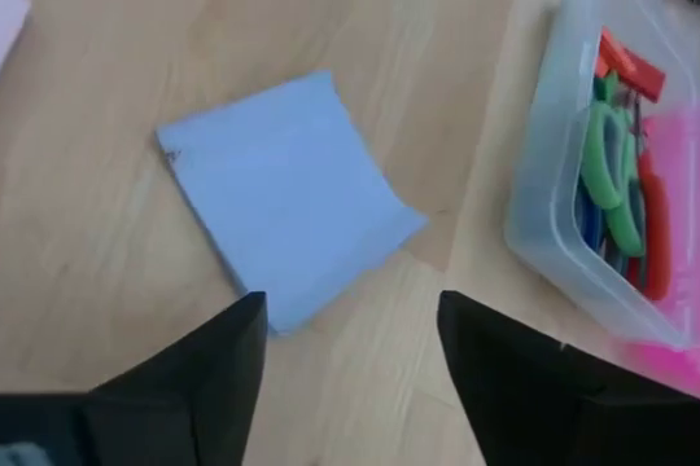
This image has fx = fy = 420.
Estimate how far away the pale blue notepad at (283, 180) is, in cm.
14.8
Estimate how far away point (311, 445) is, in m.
0.14
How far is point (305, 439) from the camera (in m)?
0.14
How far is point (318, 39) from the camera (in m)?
0.17
